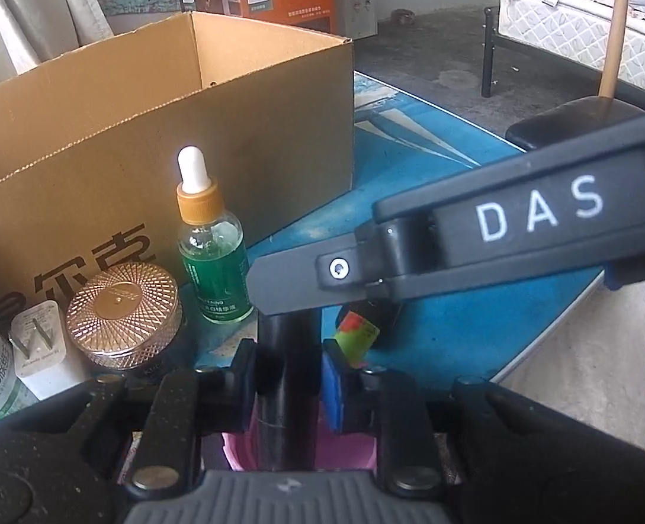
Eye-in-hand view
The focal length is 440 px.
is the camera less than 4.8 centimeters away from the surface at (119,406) no
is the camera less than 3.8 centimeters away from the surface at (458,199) no
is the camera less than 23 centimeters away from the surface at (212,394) yes
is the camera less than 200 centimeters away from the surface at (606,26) yes
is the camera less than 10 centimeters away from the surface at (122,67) no
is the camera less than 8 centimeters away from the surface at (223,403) no
